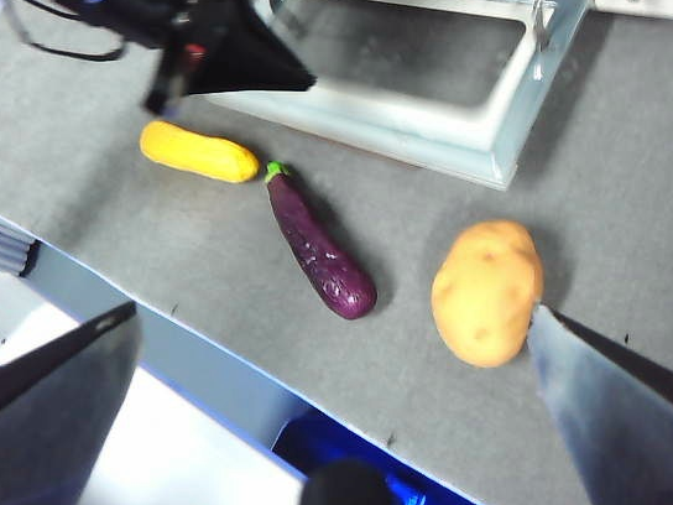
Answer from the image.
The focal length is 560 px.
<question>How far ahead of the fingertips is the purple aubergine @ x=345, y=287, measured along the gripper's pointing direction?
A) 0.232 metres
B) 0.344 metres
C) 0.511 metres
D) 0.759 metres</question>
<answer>A</answer>
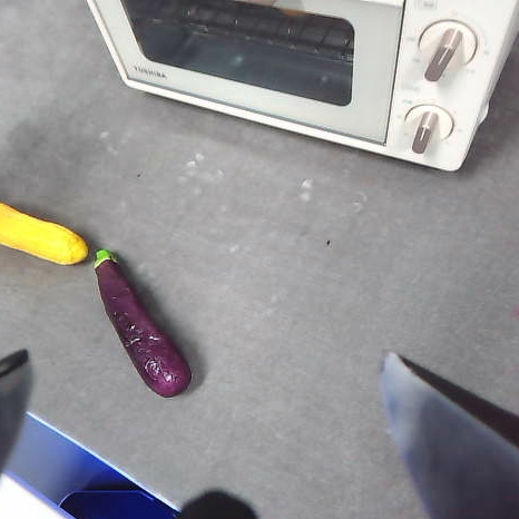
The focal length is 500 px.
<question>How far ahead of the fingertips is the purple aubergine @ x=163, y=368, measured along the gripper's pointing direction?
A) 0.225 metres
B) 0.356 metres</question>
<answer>A</answer>
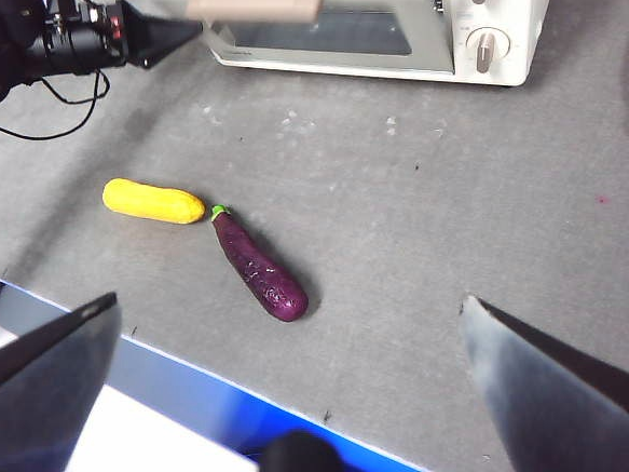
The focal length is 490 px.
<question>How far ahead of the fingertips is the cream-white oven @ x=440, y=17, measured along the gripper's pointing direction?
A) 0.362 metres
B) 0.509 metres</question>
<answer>A</answer>
